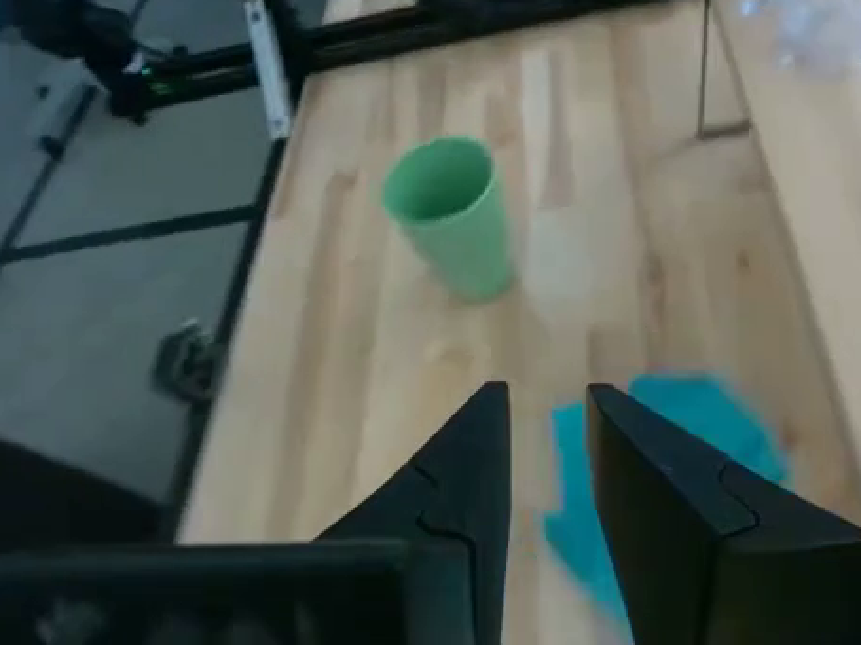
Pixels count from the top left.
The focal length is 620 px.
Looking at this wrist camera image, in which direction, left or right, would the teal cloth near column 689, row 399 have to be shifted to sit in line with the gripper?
left
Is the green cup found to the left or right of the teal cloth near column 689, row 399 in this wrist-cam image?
left
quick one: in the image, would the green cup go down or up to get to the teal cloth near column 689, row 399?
down
